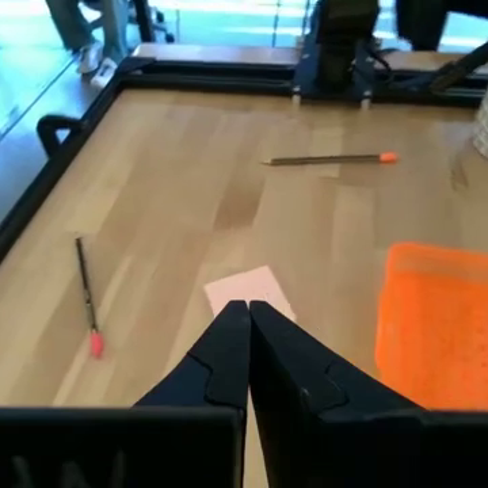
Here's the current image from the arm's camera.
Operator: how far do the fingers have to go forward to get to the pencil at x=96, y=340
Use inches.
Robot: About 11.4 inches.
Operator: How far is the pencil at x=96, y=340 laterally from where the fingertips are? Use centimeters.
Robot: About 12.3 centimeters to the left, I think.
